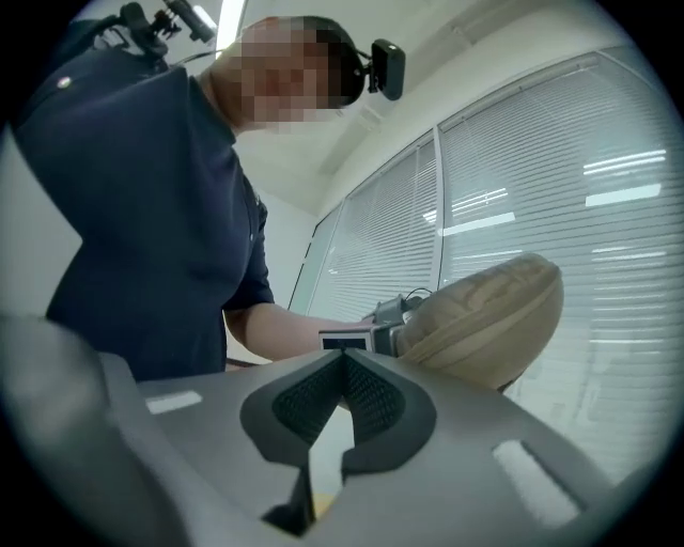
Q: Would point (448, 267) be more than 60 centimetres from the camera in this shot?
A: No
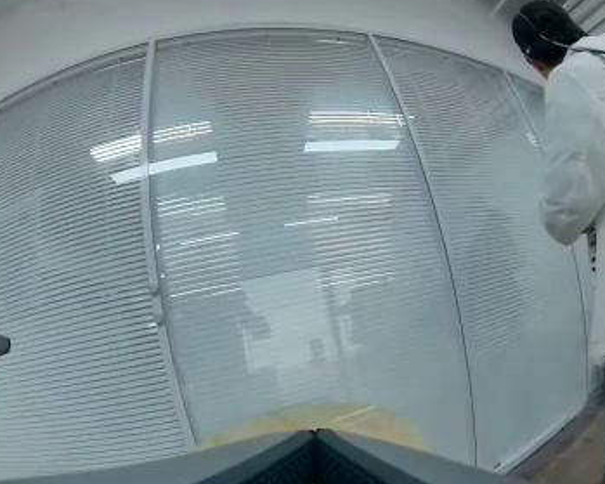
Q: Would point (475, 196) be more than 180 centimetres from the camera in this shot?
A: No
